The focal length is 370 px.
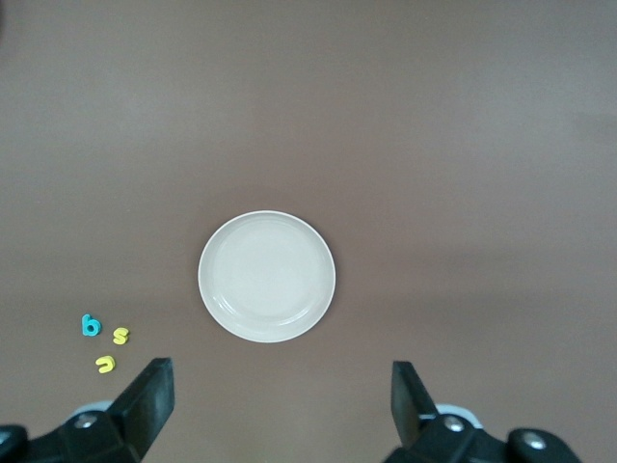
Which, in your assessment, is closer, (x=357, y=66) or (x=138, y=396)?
(x=138, y=396)

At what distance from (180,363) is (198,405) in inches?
3.11

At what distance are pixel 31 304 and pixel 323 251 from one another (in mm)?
460

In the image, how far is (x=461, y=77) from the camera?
51.3 centimetres

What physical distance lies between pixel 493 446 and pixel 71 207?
0.606 meters

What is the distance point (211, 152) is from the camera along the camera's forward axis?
20.90 inches

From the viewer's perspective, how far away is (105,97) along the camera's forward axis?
0.518 m

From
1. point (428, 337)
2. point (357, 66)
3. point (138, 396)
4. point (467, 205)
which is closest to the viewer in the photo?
point (138, 396)

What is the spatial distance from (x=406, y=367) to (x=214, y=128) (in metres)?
0.467

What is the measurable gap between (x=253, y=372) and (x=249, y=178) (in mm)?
306

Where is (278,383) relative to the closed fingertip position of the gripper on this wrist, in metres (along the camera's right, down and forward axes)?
(-0.042, 0.181, 0.432)

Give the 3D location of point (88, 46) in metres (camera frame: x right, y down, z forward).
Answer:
(-0.305, -0.255, 0.506)

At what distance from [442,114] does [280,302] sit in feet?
1.179

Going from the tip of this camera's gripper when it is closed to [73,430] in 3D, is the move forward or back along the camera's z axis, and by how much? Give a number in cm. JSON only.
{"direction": "back", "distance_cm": 6.3}

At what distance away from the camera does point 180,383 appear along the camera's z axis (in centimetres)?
59.7

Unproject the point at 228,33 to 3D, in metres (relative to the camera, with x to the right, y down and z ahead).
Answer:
(-0.111, -0.271, 0.503)

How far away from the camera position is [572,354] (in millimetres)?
584

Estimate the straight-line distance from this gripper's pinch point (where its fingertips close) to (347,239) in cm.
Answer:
39.8

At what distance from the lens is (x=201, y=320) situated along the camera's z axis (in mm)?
577

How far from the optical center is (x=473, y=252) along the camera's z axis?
1.826 ft

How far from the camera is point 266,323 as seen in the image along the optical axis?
0.570 meters

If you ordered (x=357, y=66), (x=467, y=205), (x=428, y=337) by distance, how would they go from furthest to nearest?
(x=428, y=337) → (x=467, y=205) → (x=357, y=66)

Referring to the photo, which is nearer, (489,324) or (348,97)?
(348,97)

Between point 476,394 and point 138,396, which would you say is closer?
point 138,396

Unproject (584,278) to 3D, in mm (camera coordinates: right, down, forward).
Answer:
(417, 69, 563)

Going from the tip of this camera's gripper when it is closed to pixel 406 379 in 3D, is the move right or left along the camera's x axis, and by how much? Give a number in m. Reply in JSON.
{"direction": "right", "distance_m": 0.044}

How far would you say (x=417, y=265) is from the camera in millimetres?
560
